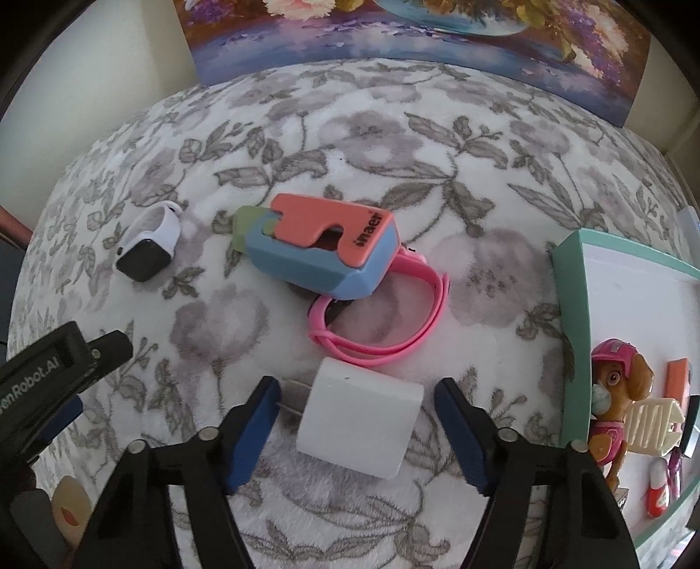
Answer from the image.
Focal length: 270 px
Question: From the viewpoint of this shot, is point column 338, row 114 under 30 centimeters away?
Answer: yes

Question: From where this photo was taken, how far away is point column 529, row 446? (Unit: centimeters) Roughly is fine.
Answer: 6 centimeters

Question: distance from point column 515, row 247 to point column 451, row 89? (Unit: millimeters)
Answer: 174 millimeters

